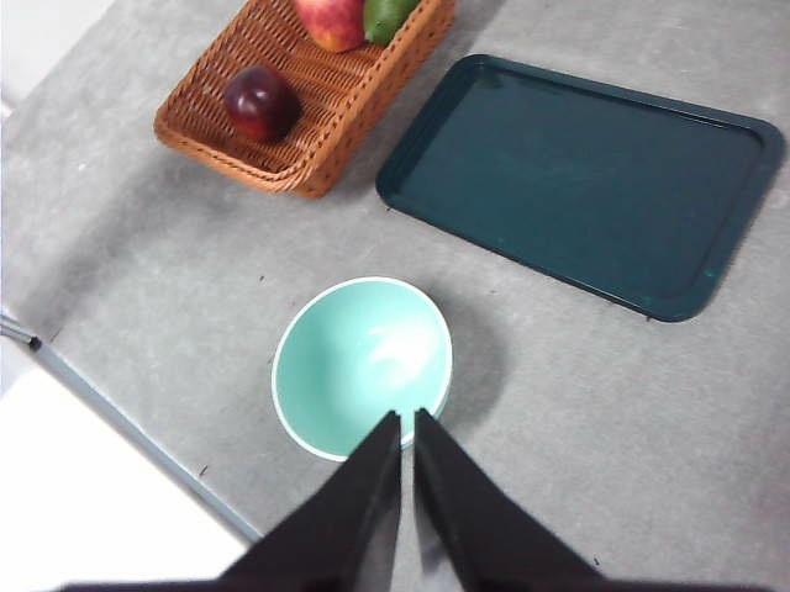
Would tapping the dark green tray located at (580, 179) from the left move it closer to the middle of the image? -> no
Which would you need a bigger bag to carry, the dark green tray located at (580, 179) or the plum? -> the dark green tray
To slip past the plum without contact, should the gripper travel along the left or right part of the frame? -> right
